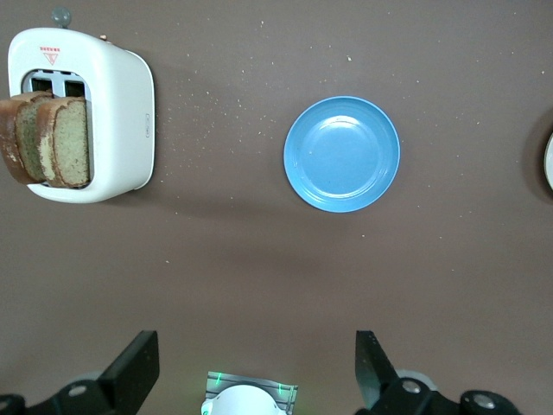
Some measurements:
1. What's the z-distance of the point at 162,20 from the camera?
55 cm.
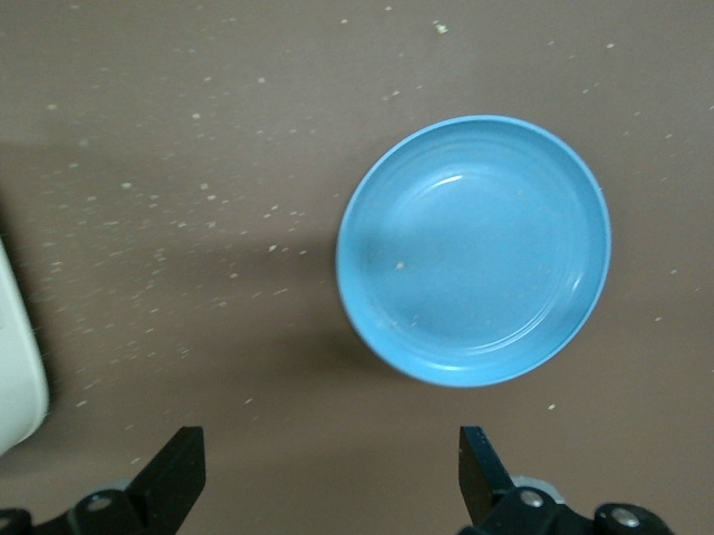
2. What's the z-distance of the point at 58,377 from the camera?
33 cm.
